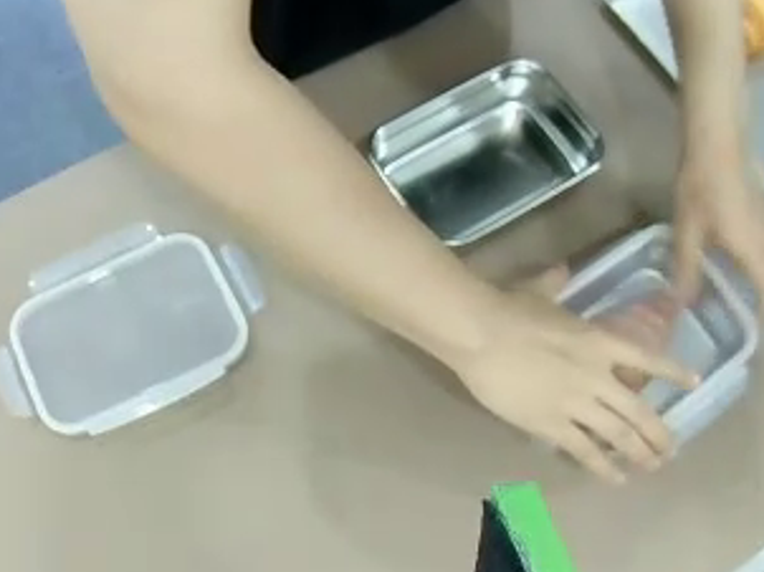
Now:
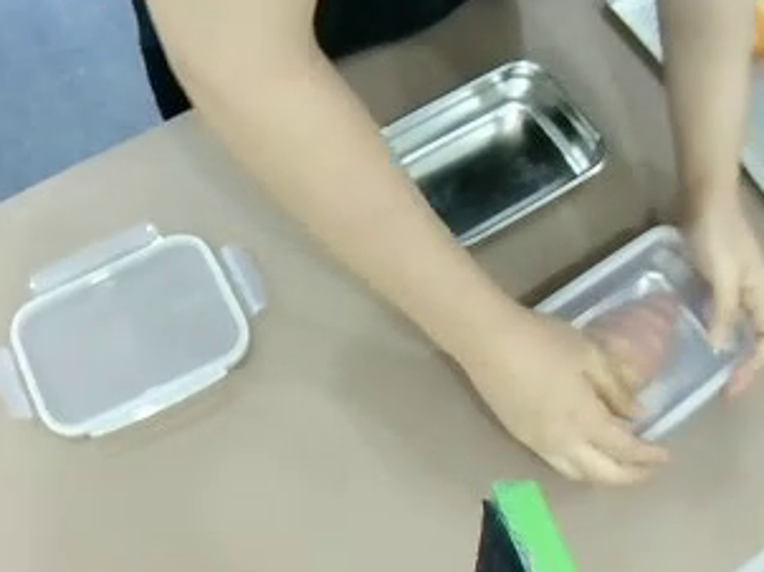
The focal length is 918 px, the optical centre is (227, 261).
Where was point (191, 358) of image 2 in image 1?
[189, 356]
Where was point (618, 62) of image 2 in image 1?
[616, 60]
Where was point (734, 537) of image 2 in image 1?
[734, 537]
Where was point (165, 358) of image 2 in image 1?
[164, 357]
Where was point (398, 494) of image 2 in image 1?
[397, 494]
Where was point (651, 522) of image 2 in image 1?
[650, 522]
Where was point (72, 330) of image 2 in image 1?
[71, 329]
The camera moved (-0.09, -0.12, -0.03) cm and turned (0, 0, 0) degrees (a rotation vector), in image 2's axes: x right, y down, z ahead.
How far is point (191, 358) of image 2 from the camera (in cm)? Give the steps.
In image 1: (189, 356)
Lens distortion: small
With the camera's turn undone = (189, 356) rotated by (0, 0, 0) degrees = (189, 356)
Shift in x = 189 - 191 = -2 px, too small to triangulate
Depth ≈ 74.4 cm
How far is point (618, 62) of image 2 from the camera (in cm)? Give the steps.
In image 1: (616, 60)
Lens distortion: too large to triangulate
Depth ≈ 82.9 cm
